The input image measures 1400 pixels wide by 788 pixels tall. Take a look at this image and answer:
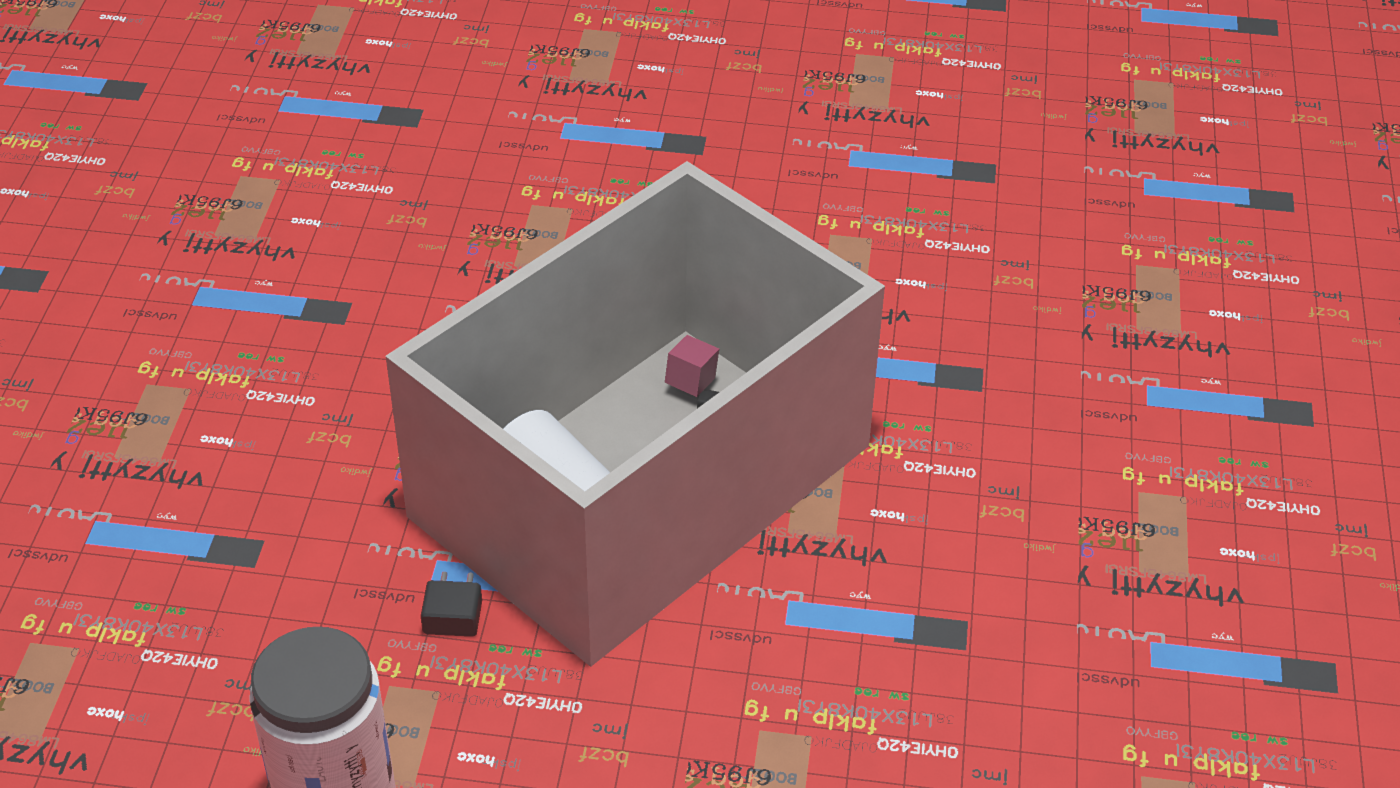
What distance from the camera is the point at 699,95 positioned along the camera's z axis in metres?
1.958

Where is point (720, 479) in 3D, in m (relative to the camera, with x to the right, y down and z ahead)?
(0.014, 0.060, 1.496)

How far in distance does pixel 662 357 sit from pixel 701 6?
1.606ft

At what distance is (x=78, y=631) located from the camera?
59.63 inches

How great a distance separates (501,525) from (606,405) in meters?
0.219

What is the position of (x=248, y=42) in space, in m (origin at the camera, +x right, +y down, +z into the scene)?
(-0.428, -0.333, 2.007)

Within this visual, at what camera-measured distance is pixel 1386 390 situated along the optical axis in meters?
1.700

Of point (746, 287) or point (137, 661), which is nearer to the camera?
point (137, 661)

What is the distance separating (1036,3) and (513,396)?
2.513 feet

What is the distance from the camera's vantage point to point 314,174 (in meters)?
1.872

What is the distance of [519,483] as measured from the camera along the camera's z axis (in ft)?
4.678

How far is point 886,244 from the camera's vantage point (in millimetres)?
1816

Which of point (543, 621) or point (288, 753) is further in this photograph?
point (543, 621)

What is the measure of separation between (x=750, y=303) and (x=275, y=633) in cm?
43.9

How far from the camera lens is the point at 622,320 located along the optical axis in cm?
165.4

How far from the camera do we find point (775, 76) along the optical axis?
1980mm

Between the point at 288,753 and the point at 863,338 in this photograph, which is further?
the point at 863,338
